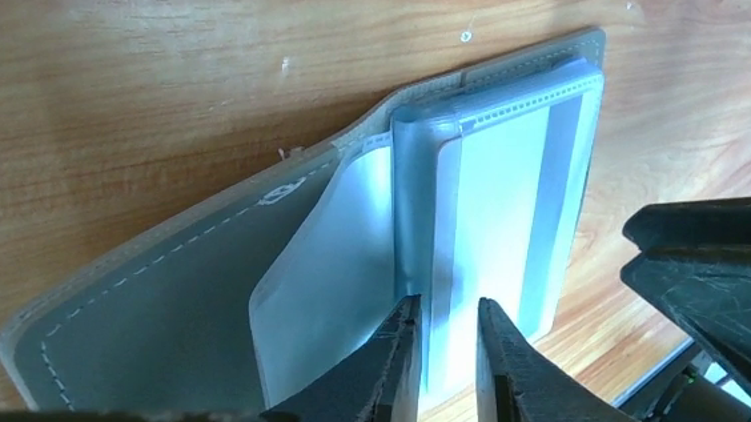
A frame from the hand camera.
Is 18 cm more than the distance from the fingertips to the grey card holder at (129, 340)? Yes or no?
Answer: Yes
